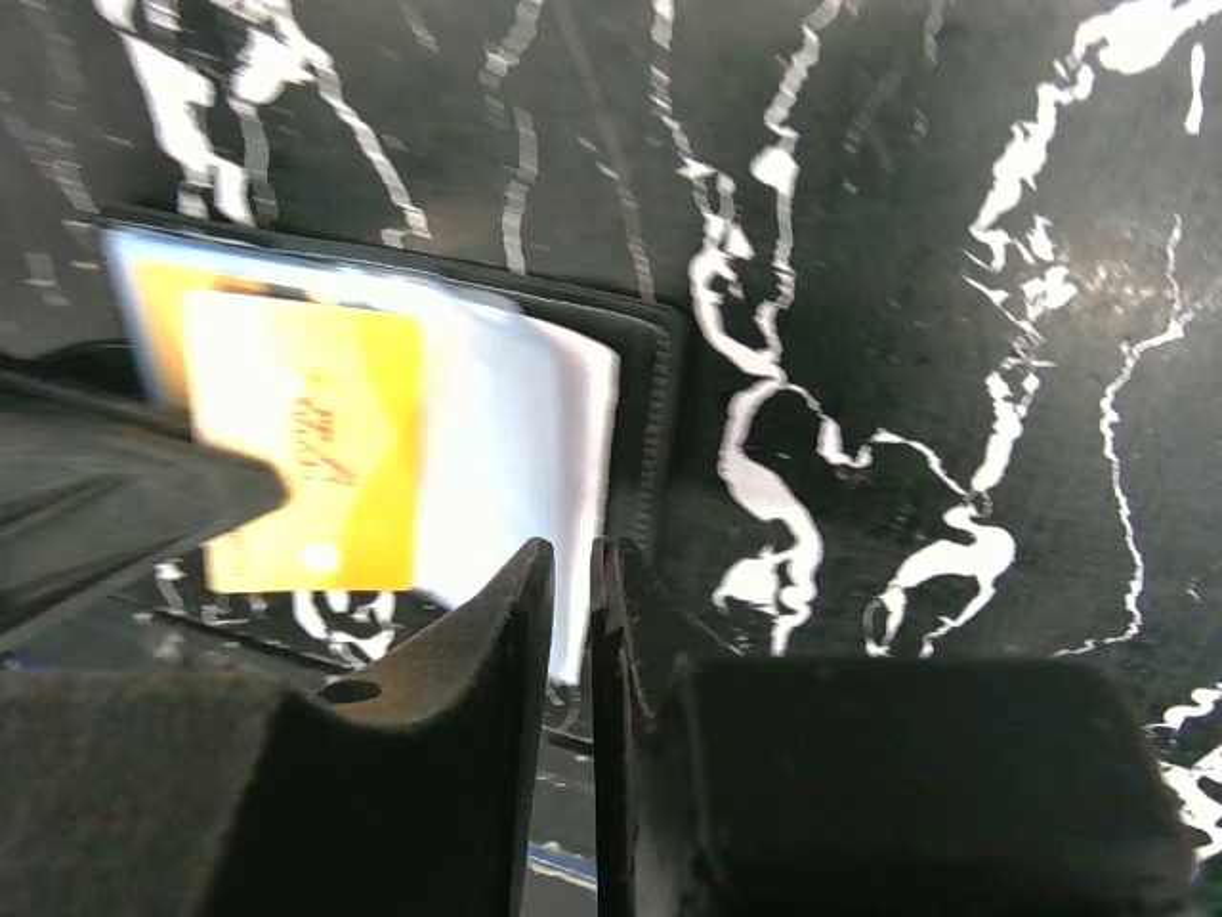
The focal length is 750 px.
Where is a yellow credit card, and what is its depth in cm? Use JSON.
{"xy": [302, 386], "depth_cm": 18.4}
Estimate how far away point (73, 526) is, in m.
0.175
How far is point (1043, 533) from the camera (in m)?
0.155
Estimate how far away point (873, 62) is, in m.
0.125
